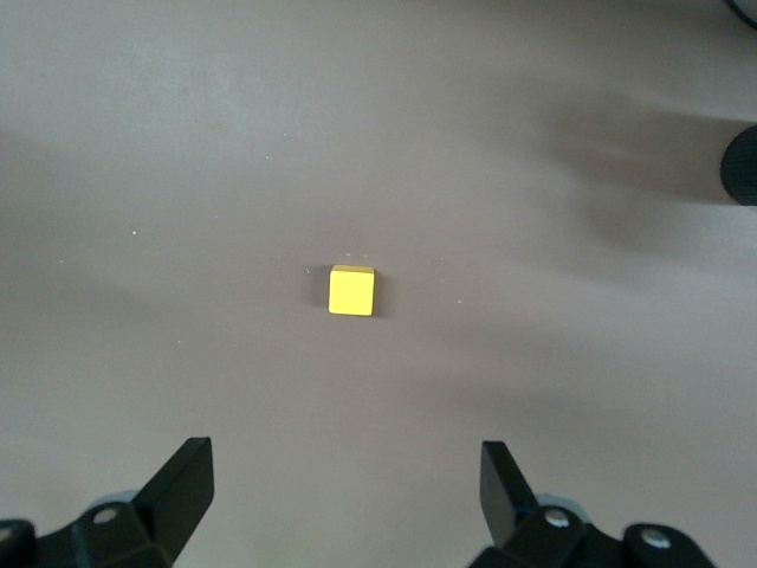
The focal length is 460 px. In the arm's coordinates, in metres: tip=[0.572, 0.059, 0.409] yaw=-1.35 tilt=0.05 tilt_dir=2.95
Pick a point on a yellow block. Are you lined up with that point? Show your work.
Yellow block: at (350, 289)
Going straight down, the gripper lands at: (376, 280)
Error right in the picture ~ -0.028 m
Error up in the picture ~ -0.002 m
Picture right, in the arm's axes = (cos(yaw), sin(yaw)) = (cos(-1.35), sin(-1.35)) = (0.219, -0.976)
Picture up, in the arm's axes = (-sin(yaw), cos(yaw)) = (0.976, 0.219)
Move = error right * picture right + error up * picture up = -0.028 * (0.219, -0.976) + (-0.002) * (0.976, 0.219) = (-0.008, 0.027) m
Goal = tip + move = (0.572, 0.059) + (-0.008, 0.027) = (0.564, 0.086) m
Distance to move = sqrt((-0.008)**2 + 0.027**2) = 0.028 m
Lined up (within 0.02 m)? 0.028 >= 0.02, so no
